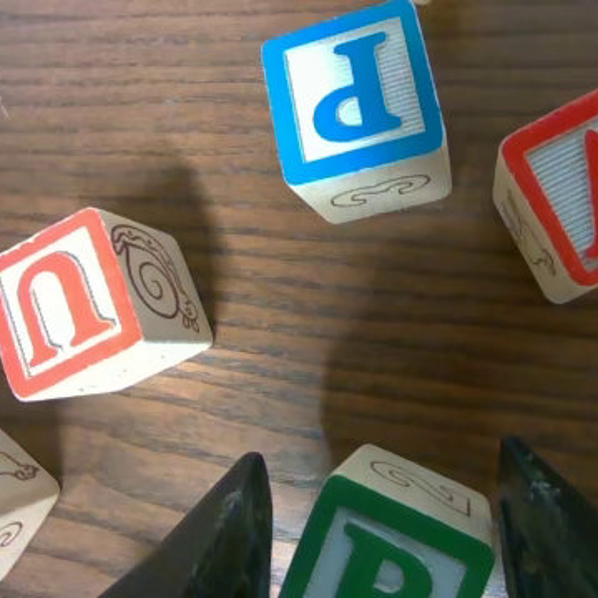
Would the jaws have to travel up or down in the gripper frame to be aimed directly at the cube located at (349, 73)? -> up
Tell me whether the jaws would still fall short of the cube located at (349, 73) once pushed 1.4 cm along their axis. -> yes
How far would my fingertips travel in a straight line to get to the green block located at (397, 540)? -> roughly 1.0 cm
